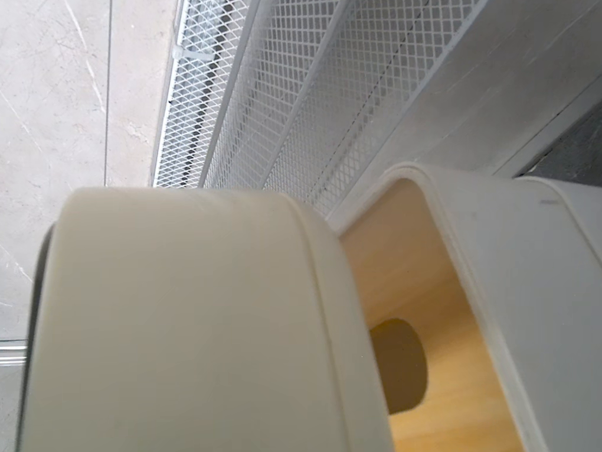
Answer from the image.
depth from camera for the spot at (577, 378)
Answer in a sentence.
Looking through the camera, the spot at (577, 378) is about 12.1 cm away.
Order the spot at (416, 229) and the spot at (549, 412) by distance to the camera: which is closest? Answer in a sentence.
Between the spot at (416, 229) and the spot at (549, 412), the one more in the foreground is the spot at (549, 412).
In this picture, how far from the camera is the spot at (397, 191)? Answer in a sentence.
From where the picture was taken, the spot at (397, 191) is about 15.7 cm away.
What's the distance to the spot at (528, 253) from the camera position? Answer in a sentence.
From the lens, the spot at (528, 253) is about 14.2 cm away.
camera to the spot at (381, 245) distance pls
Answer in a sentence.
The estimated depth of the spot at (381, 245) from the camera is 16.3 cm.
